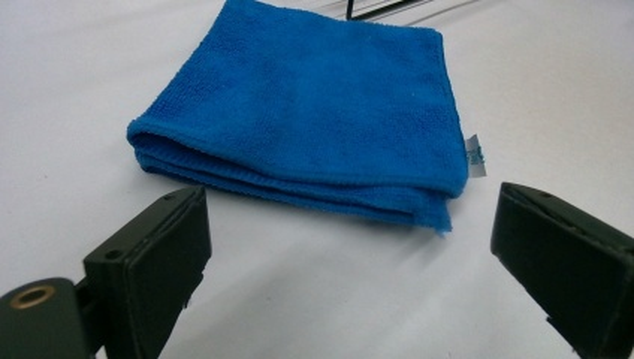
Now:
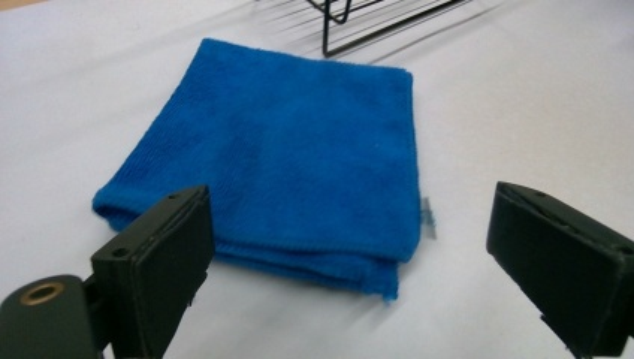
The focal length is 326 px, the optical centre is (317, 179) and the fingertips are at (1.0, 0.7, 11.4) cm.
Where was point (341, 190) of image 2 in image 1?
[383, 132]
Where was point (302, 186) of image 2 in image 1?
[342, 128]
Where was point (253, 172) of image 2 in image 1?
[290, 114]
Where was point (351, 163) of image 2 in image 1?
[390, 109]
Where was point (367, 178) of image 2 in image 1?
[407, 122]
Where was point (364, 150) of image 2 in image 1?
[400, 98]
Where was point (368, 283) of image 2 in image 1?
[421, 215]
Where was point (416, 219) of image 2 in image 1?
[463, 156]
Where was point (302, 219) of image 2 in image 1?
[346, 156]
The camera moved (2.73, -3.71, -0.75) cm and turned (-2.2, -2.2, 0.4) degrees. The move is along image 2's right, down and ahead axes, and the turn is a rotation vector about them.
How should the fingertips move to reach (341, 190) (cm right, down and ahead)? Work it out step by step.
In image 1: (383, 132)
Lens distortion: small
Corrected for the turn = (383, 132) rotated by (2.2, 2.2, -0.4) degrees = (396, 118)
Disparity in y = 118 - 190 = -72 px
Pixels from centre = 118 - 179 = -61 px
Depth = (focal length * move down - pixels from centre * move ahead) / disparity = (326 * (-3.71) - (-61) * (-0.75)) / (-72) = (-1209.46 - 45.75) / (-72) = -1255.21 / (-72) = 17.4 cm
Right of the camera = (x - centre x) * depth / focal length = (341 - 317) * 17.4 / 326 = 1.3 cm
Down from the camera = (y - centre y) * depth / focal length = (190 - 179) * 17.4 / 326 = 0.6 cm
Offset = (right, down, depth) - fingertips = (1.3, 0.6, 17.4) - (1.0, 0.7, 11.4) = (0.3, -0.1, 6.0) cm
Is that point where the fingertips would close? no
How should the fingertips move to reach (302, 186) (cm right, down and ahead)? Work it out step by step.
In image 1: (342, 128)
Lens distortion: small
Corrected for the turn = (342, 128) rotated by (2.2, 2.2, -0.4) degrees = (354, 115)
Disparity in y = 115 - 186 = -71 px
Pixels from centre = 115 - 179 = -64 px
Depth = (focal length * move down - pixels from centre * move ahead) / disparity = (326 * (-3.71) - (-64) * (-0.75)) / (-71) = (-1209.46 - 48) / (-71) = -1257.46 / (-71) = 17.7 cm
Right of the camera = (x - centre x) * depth / focal length = (302 - 317) * 17.7 / 326 = -0.8 cm
Down from the camera = (y - centre y) * depth / focal length = (186 - 179) * 17.7 / 326 = 0.4 cm
Offset = (right, down, depth) - fingertips = (-0.8, 0.4, 17.7) - (1.0, 0.7, 11.4) = (-1.8, -0.3, 6.3) cm
Is that point where the fingertips would close? no
